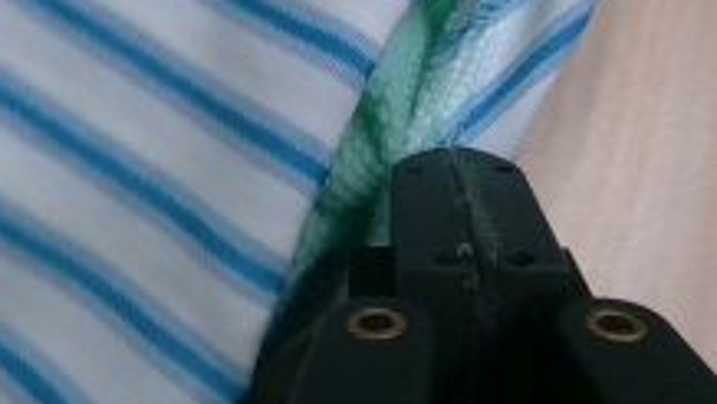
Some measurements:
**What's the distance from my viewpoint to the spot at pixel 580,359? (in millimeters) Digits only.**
65

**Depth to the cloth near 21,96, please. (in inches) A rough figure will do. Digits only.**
5

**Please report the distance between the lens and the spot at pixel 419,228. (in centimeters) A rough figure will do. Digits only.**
8

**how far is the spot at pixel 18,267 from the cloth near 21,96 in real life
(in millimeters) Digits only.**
29

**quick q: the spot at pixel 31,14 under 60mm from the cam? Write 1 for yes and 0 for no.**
0

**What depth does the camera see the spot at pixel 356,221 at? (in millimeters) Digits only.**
105

